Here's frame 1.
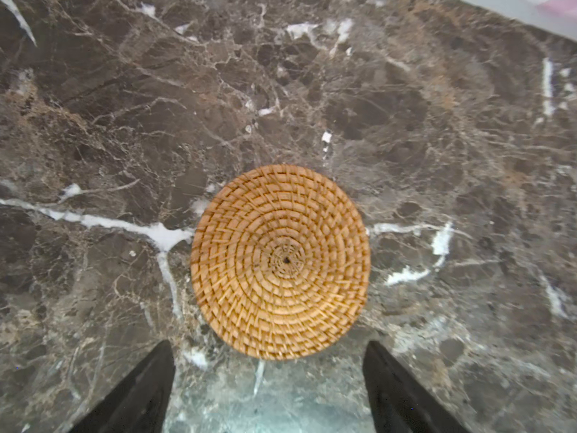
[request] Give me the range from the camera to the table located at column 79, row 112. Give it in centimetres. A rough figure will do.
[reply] 13 centimetres
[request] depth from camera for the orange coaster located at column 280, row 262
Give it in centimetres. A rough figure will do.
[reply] 14 centimetres
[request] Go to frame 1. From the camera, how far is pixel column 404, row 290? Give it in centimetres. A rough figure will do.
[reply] 16 centimetres
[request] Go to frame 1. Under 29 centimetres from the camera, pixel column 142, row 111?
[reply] Yes
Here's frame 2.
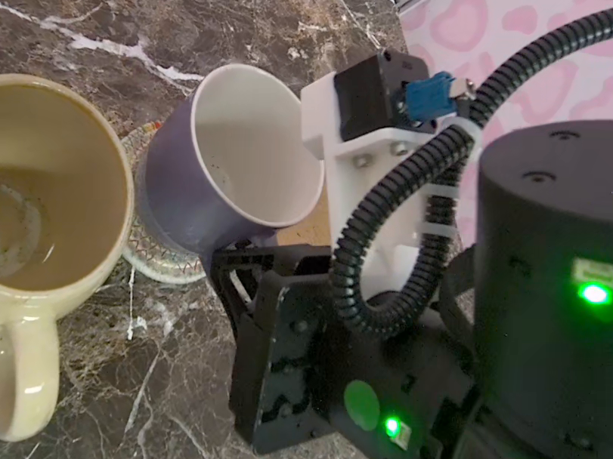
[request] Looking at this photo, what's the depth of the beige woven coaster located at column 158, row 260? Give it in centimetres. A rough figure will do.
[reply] 31 centimetres
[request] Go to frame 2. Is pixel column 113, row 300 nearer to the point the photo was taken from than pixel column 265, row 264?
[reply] No
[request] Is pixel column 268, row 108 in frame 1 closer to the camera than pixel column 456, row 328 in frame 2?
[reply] Yes
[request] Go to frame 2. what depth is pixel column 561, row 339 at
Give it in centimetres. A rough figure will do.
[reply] 12 centimetres
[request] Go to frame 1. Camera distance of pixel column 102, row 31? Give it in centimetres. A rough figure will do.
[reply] 14 centimetres
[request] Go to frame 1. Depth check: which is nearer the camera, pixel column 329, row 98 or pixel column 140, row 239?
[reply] Pixel column 140, row 239
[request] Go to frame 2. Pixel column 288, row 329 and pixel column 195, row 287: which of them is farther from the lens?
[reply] Pixel column 195, row 287
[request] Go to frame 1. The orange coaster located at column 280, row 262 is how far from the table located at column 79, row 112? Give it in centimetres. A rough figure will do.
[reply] 14 centimetres
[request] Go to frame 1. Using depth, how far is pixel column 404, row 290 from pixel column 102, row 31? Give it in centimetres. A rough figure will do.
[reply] 24 centimetres
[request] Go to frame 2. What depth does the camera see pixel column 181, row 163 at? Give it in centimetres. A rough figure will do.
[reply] 26 centimetres
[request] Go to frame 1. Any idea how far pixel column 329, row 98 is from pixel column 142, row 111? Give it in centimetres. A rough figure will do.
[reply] 12 centimetres
